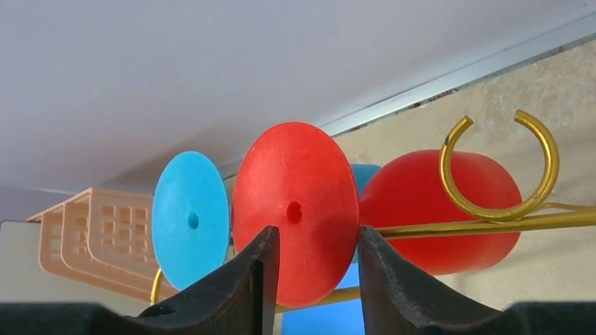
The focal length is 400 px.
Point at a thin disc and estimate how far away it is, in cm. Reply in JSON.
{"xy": [294, 190], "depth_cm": 15.5}
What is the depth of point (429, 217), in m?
0.207
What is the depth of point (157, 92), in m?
0.465
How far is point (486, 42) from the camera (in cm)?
44.9
